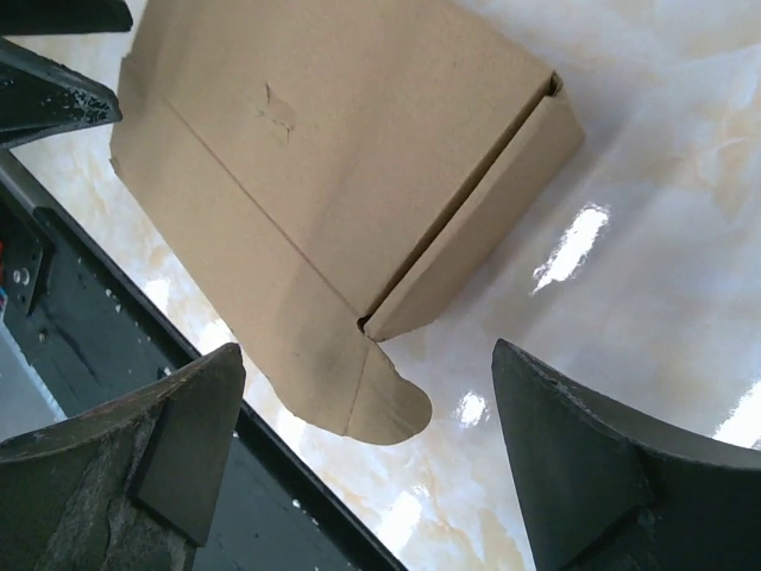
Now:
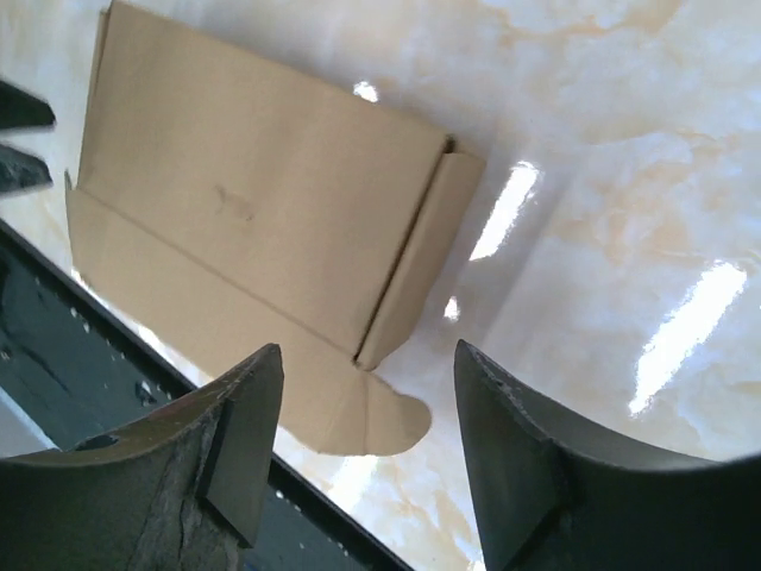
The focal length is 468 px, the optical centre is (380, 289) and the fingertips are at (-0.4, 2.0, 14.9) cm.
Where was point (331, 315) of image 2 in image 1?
[348, 264]
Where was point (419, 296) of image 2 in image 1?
[463, 269]
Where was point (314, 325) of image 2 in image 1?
[327, 270]
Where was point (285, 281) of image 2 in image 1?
[309, 211]
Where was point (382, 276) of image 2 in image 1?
[421, 231]
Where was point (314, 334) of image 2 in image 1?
[323, 280]
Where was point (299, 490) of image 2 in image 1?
[317, 500]
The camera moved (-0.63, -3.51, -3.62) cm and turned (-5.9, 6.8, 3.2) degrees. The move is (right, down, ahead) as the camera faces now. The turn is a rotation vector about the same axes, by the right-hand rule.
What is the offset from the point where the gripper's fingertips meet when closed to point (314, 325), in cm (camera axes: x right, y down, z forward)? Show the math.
Same point in image 1: (327, 270)
Lens distortion: small
With the camera's turn undone = (327, 270) rotated by (5.9, -6.8, -3.2) degrees = (267, 225)
Parallax in y = 225 - 325 = -100 px
Pixels from centre = 225 - 289 = -64 px
Depth = (focal length * move down - pixels from centre * move ahead) / parallax = (468 * (-3.51) - (-64) * (-3.62)) / (-100) = (-1642.68 - 231.68) / (-100) = -1874.36 / (-100) = 18.7 cm
Right of the camera = (x - centre x) * depth / focal length = (314 - 380) * 18.7 / 468 = -2.6 cm
Down from the camera = (y - centre y) * depth / focal length = (325 - 289) * 18.7 / 468 = 1.4 cm
Offset = (right, down, depth) - fingertips = (-2.6, 1.4, 18.7) - (-0.4, 2.0, 14.9) = (-2.2, -0.6, 3.8) cm
Between the fingers? no
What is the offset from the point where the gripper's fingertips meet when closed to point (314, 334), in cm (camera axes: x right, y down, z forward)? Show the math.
Same point in image 1: (323, 280)
Lens distortion: small
With the camera's turn undone = (323, 280) rotated by (5.9, -6.8, -3.2) degrees = (263, 236)
Parallax in y = 236 - 334 = -98 px
Pixels from centre = 236 - 289 = -53 px
Depth = (focal length * move down - pixels from centre * move ahead) / parallax = (468 * (-3.51) - (-53) * (-3.62)) / (-98) = (-1642.68 - 191.86) / (-98) = -1834.54 / (-98) = 18.7 cm
Right of the camera = (x - centre x) * depth / focal length = (314 - 380) * 18.7 / 468 = -2.6 cm
Down from the camera = (y - centre y) * depth / focal length = (334 - 289) * 18.7 / 468 = 1.8 cm
Offset = (right, down, depth) - fingertips = (-2.6, 1.8, 18.7) - (-0.4, 2.0, 14.9) = (-2.2, -0.2, 3.8) cm
Between the fingers? no
